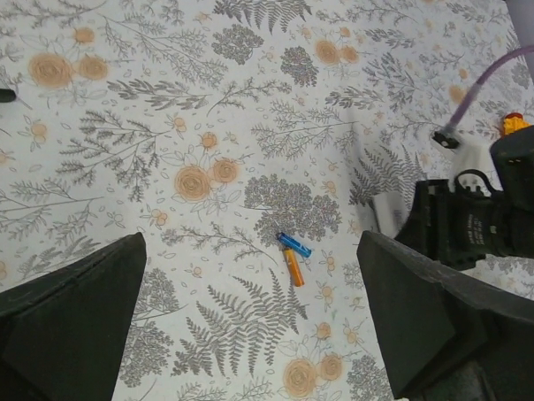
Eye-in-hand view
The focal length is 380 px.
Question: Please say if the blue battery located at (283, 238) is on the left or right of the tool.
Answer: My answer: right.

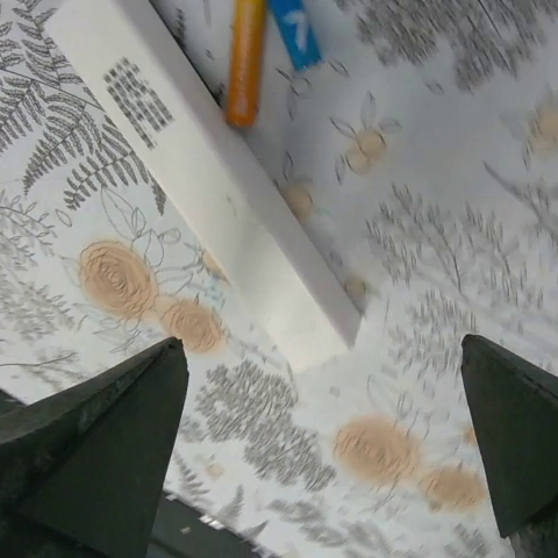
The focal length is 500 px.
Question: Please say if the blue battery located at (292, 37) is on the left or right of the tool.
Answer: My answer: left.

